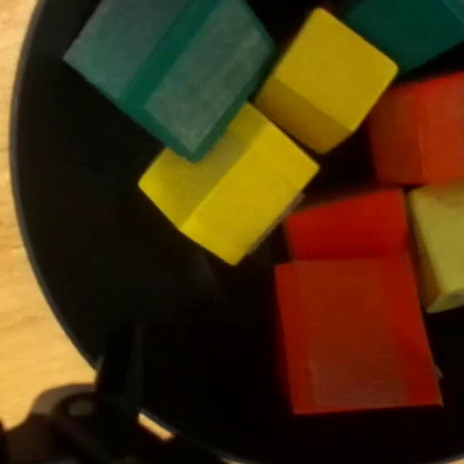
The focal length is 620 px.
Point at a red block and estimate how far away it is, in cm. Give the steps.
Location: (432, 119)
Opposite edges: (423, 80), (443, 182)
Size in the image = √((443 - 423)² + (182 - 80)²) = 104 px
Actual size ≈ 2.9 cm
Depth = focal length · actual size / size in the image = 620 · 2.9 / 104 = 17.3 cm
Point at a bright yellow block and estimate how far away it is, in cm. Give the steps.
Location: (330, 79)
Opposite edges: (284, 55), (367, 115)
Size in the image = √((367 - 284)² + (115 - 55)²) = 102 px
Actual size ≈ 2.8 cm
Depth = focal length · actual size / size in the image = 620 · 2.8 / 102 = 17.0 cm
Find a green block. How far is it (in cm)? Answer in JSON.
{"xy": [171, 49], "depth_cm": 15.1}
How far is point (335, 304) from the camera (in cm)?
17.9
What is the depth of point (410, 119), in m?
0.175
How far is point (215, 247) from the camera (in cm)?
19.0
